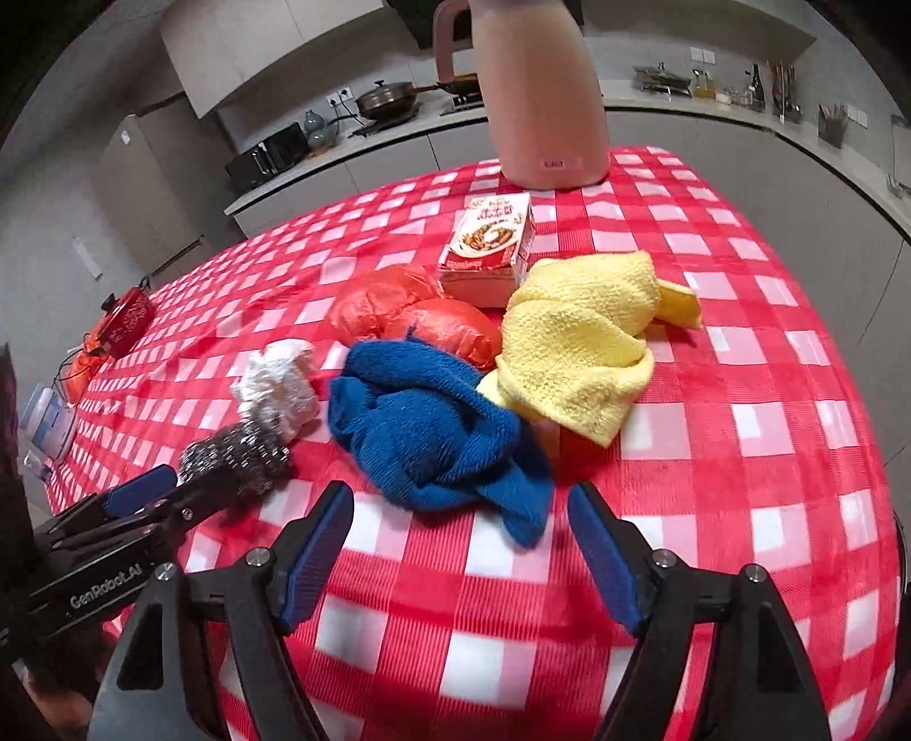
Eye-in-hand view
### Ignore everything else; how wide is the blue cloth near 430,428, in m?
roughly 0.063 metres

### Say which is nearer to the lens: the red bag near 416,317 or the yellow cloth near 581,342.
the yellow cloth

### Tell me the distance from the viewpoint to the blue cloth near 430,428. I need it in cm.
roughly 13.5 centimetres

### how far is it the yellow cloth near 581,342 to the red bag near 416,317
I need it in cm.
roughly 7.9 centimetres

